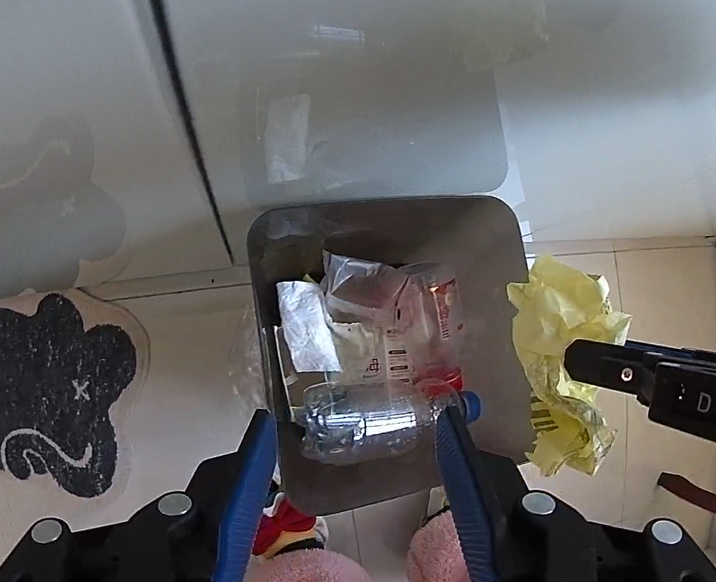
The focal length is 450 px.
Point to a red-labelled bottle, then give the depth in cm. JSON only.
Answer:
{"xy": [434, 305], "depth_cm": 38.5}

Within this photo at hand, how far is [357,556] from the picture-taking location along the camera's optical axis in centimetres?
63.6

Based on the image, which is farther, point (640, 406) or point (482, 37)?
point (640, 406)

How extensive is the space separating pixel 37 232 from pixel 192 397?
0.407 metres

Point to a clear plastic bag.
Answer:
(351,284)

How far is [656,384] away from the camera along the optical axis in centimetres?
11.0

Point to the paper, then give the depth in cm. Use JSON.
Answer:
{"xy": [564, 307], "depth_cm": 19.3}

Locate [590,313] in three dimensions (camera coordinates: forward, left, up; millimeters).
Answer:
(191, -110, -10)

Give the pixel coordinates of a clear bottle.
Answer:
[374,413]

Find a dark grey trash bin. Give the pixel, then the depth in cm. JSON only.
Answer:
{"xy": [493, 305], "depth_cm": 34.9}

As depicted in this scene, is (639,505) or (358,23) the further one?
(639,505)

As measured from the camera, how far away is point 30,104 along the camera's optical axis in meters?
0.104

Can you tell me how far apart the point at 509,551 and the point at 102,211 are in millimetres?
272

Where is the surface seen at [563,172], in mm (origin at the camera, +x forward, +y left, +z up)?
(280, -143, 84)

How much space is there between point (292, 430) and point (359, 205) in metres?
0.177

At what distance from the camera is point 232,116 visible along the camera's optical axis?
0.502 ft

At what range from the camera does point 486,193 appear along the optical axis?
0.326m

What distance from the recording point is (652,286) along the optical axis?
0.828 meters

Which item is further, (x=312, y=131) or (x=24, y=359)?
(x=24, y=359)

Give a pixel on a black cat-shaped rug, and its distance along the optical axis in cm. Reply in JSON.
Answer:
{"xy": [12, 378], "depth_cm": 53.1}

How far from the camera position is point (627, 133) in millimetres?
199

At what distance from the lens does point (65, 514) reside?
0.532m
